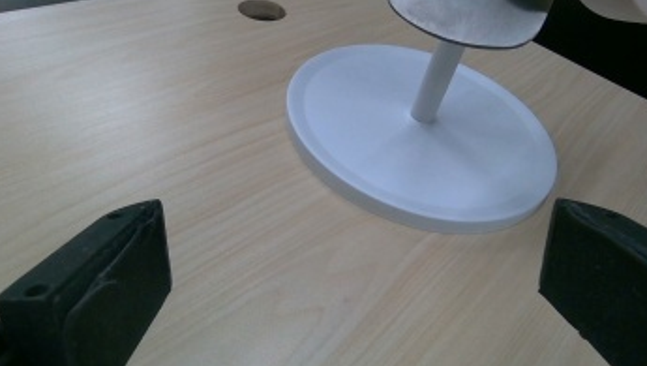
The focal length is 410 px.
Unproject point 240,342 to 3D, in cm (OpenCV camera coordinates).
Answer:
(-3.8, 7.3, 18.5)

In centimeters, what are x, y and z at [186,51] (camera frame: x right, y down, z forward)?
(-11.6, -11.1, 34.3)

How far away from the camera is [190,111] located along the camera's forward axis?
289mm

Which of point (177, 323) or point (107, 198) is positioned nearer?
point (177, 323)

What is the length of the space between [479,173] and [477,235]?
48 millimetres

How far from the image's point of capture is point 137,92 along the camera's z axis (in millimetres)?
294

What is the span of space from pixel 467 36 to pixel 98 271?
0.210m

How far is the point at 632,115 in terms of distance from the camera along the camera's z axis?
401 millimetres

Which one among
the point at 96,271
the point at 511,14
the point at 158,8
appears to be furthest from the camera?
the point at 158,8

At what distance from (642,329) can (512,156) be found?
0.253m

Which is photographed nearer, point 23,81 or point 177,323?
point 177,323

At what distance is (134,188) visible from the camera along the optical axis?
23.4 cm

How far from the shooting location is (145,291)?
0.079 m

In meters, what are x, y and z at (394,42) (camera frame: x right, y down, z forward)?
(0.073, -0.144, 0.421)

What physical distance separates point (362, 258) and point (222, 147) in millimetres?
118

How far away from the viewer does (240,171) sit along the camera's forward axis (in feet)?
0.845

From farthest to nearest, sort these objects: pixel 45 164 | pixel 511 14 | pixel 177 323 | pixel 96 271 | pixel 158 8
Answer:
pixel 158 8, pixel 45 164, pixel 511 14, pixel 177 323, pixel 96 271

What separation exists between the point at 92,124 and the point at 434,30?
8.64 inches

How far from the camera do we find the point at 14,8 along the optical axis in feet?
3.956

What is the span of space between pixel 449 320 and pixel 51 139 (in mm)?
257

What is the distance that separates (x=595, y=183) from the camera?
0.314 metres

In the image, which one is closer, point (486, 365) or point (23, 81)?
point (486, 365)

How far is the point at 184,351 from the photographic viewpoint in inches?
6.99
